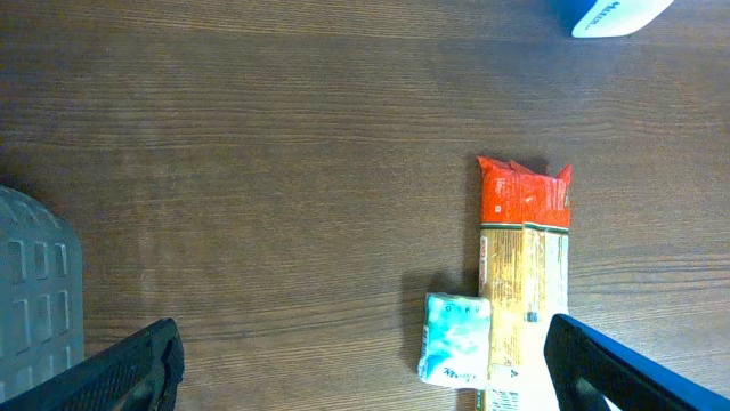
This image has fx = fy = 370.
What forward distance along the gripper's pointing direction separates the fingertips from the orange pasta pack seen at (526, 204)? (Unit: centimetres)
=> 22.9 centimetres
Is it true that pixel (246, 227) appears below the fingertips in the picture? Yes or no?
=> no
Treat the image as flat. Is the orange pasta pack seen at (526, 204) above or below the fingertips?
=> above
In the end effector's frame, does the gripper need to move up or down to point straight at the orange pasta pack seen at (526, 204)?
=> down
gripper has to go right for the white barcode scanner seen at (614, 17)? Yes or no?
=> yes
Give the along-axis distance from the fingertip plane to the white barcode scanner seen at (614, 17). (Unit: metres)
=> 0.349 metres
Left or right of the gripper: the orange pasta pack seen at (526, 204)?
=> right
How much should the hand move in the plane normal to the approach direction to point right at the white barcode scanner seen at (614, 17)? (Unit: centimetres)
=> 25.2 centimetres to the right, then 8.1 centimetres up
